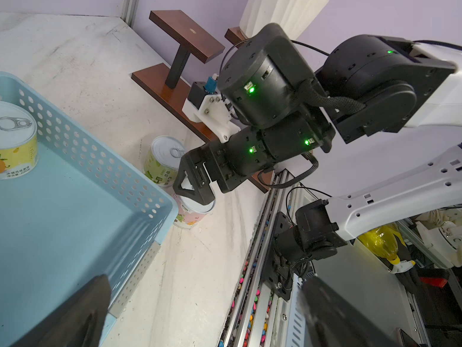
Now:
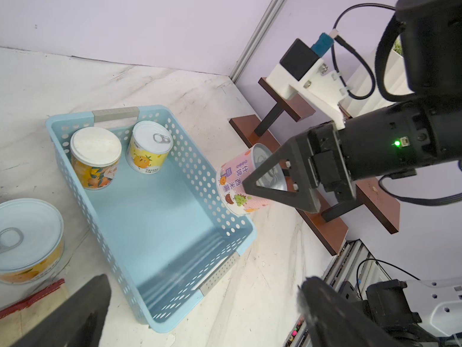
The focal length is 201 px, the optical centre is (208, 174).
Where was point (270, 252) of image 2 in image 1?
[205, 215]
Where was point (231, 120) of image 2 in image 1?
[133, 76]
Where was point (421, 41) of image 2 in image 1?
moved
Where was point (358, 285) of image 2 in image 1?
[288, 212]
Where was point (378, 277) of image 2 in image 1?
[305, 198]
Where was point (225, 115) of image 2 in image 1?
[124, 70]
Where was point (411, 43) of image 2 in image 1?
moved
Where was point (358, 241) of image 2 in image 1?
[285, 170]
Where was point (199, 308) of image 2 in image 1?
[132, 313]
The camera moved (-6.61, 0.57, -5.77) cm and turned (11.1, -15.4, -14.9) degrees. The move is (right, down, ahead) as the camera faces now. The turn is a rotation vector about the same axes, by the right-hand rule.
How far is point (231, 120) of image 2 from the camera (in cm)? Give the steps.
In image 1: (133, 76)
Lens distortion: small, but non-square pixels can throw off triangulation
Depth by eye ≈ 65.3 cm
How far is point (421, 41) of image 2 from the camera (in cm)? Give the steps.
In image 1: it moved, so can't triangulate
Depth by eye ≈ 12.9 cm
